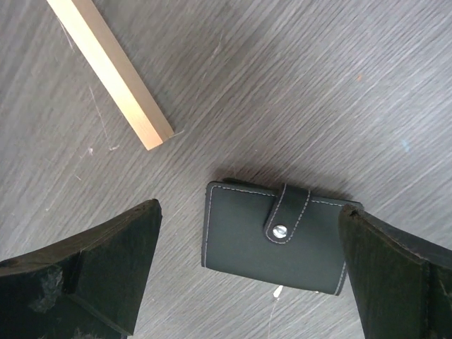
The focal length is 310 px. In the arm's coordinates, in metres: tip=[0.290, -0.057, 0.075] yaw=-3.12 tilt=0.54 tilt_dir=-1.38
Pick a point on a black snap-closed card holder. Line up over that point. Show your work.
Black snap-closed card holder: pixel (271, 233)
Going straight down, the gripper lands at: (259, 167)
Gap right in the image ≈ 0.010 m
Gap up in the image ≈ -0.039 m
Image right, in the arm's axes = (cos(yaw), sin(yaw)) = (cos(-3.12), sin(-3.12)) = (-1.000, -0.022)
Image up, in the arm's axes = (-sin(yaw), cos(yaw)) = (0.022, -1.000)
Move = gap right × image right + gap up × image up = 0.010 × (-1.000, -0.022) + (-0.039) × (0.022, -1.000) = (-0.011, 0.039) m
New position = tip + move = (0.290, -0.057) + (-0.011, 0.039) = (0.279, -0.018) m
Length of the move = √((-0.011)² + 0.039²) = 0.041 m
Lined up already (within 0.02 m)? 0.041 ≥ 0.02, so no
